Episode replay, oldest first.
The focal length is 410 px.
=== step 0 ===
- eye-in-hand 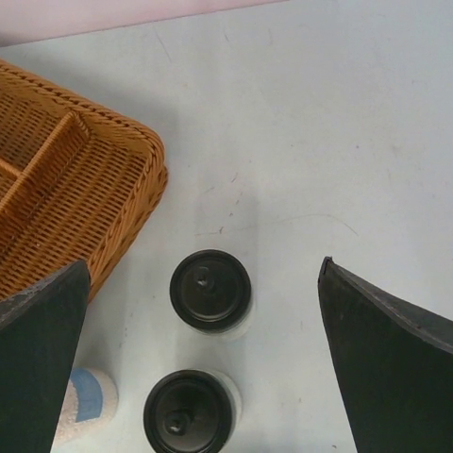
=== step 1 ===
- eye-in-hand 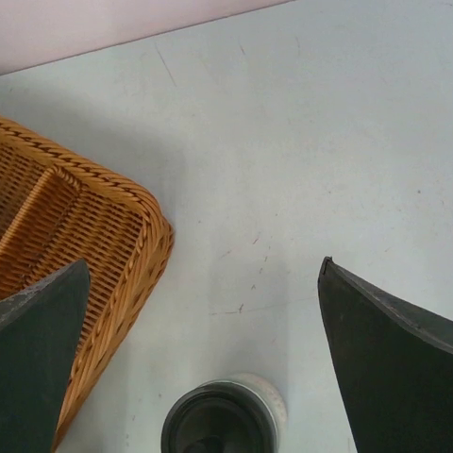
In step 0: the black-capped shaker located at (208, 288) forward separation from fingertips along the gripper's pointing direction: 74 mm
